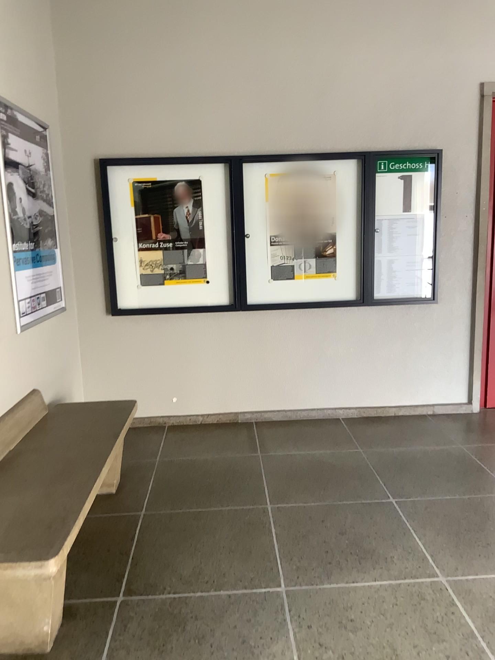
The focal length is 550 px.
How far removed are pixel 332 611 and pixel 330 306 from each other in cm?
244

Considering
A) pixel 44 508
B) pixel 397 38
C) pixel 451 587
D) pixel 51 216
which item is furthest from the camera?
pixel 397 38

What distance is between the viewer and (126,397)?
421 cm

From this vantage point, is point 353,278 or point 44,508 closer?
point 44,508

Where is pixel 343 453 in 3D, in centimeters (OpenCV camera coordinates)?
(62, 83, 362)

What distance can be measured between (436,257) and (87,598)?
3.27m

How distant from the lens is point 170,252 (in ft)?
13.4

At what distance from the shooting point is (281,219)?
13.4 feet

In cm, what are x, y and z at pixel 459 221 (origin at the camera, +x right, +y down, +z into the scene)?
(158, -80, 413)

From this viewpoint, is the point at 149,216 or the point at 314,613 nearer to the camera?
the point at 314,613

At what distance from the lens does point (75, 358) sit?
3.98 meters

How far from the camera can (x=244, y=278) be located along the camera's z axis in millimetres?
4141

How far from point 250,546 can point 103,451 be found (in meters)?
0.82

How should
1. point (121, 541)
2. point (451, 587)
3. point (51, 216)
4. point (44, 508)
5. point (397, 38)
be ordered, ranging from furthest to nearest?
point (397, 38)
point (51, 216)
point (121, 541)
point (451, 587)
point (44, 508)

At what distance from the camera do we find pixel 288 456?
142 inches

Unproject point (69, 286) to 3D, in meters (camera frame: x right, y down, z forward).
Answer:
(-1.27, -0.30, 3.90)

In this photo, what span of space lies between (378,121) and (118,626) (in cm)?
355

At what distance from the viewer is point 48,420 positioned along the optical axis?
3.09m

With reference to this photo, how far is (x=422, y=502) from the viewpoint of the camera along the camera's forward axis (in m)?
2.95

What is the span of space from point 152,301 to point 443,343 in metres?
2.27

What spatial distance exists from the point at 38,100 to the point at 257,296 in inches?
77.3

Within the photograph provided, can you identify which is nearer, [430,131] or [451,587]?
[451,587]

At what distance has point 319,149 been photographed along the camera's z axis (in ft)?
13.1
